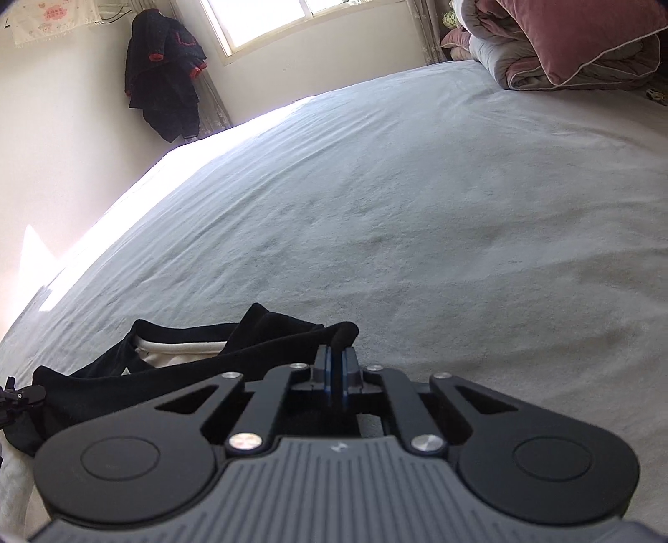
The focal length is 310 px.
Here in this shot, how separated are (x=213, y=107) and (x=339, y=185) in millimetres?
2354

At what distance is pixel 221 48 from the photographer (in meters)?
1.807

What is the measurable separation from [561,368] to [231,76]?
2643 millimetres

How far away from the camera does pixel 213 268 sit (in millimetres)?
325

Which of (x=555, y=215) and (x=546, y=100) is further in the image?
(x=546, y=100)

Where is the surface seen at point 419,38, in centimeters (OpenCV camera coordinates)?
(53.2, -153.1, 150.7)

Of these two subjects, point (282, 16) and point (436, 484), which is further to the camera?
point (282, 16)

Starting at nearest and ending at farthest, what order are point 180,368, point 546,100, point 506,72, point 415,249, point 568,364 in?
point 568,364
point 180,368
point 415,249
point 546,100
point 506,72

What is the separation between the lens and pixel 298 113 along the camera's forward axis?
89.7 cm

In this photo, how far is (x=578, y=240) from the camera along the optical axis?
17.4 centimetres

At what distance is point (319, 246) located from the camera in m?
0.282

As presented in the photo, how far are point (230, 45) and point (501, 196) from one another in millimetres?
2595

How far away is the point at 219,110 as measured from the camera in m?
2.128

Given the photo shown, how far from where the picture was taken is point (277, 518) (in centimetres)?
3.9

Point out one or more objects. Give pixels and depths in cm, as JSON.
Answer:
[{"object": "black-trimmed neckline", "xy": [183, 347], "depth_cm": 22.8}]

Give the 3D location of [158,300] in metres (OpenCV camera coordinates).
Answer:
(-0.209, 0.028, 0.320)

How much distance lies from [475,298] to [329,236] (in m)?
0.153

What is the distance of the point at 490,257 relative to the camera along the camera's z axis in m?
0.200
